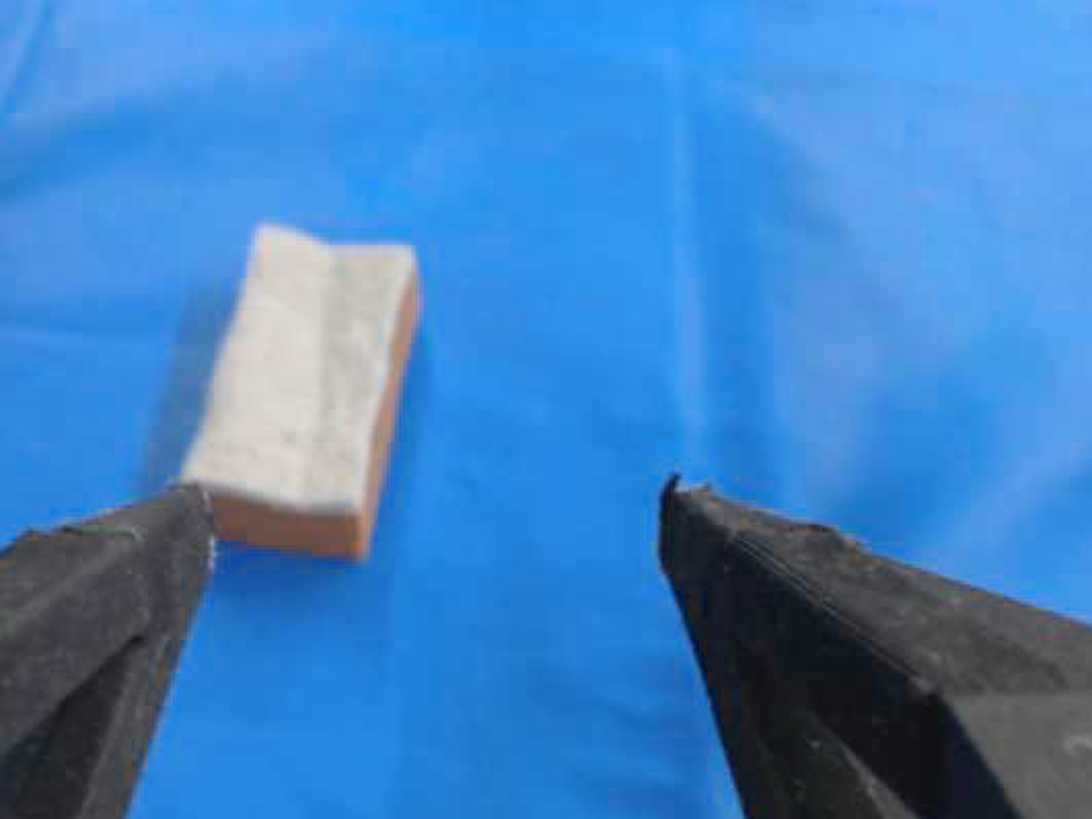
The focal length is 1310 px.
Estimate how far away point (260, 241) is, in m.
0.416
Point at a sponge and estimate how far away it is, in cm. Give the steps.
Position in the image: (301, 394)
Edges: (213, 372), (396, 409)
Apparent size = √((396 − 213)² + (409 − 372)²) = 187 px
Real size ≈ 5.7 cm
Distance from the camera = focal length × real size / apparent size = 1310 × 5.7 / 187 = 39.9 cm
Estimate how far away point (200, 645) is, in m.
0.368
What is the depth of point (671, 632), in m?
0.376
